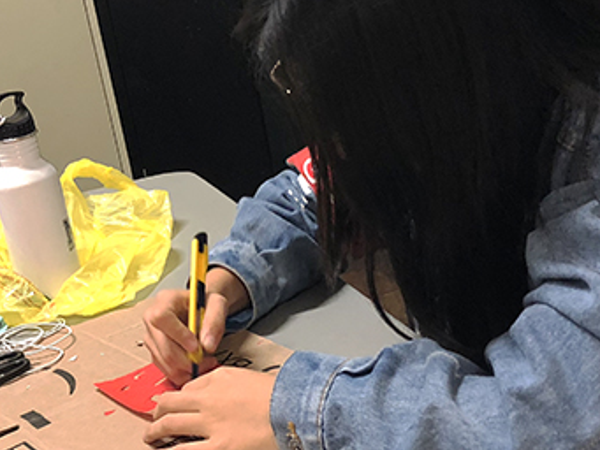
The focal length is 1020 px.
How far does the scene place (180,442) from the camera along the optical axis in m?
0.83

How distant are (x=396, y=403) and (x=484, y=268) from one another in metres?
0.14

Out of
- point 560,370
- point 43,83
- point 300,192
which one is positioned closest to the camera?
point 560,370

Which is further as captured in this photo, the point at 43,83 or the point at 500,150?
the point at 43,83

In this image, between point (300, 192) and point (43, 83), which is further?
point (43, 83)

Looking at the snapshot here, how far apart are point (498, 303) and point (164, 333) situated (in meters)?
0.31

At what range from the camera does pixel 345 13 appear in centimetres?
68

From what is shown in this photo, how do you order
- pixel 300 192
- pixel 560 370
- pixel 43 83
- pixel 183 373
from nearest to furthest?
1. pixel 560 370
2. pixel 183 373
3. pixel 300 192
4. pixel 43 83

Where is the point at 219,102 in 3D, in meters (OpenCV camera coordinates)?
(-0.27, -0.41, 3.38)

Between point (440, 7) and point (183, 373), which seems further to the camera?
point (183, 373)

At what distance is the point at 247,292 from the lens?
1.04m

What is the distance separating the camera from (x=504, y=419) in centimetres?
67

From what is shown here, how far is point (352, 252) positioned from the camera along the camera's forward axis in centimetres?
97

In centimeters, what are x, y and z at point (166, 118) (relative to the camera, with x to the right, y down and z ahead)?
(-45, -36, 337)

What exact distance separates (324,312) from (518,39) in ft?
1.45

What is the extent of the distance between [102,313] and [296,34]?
57 cm

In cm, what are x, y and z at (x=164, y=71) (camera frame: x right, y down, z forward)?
(-45, -51, 333)

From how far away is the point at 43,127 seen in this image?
3.26 metres

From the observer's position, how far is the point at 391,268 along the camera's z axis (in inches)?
32.8

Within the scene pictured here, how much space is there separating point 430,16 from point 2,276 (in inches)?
29.0

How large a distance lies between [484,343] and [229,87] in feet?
8.66

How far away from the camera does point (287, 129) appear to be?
84cm

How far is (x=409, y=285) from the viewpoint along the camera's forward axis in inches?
31.8
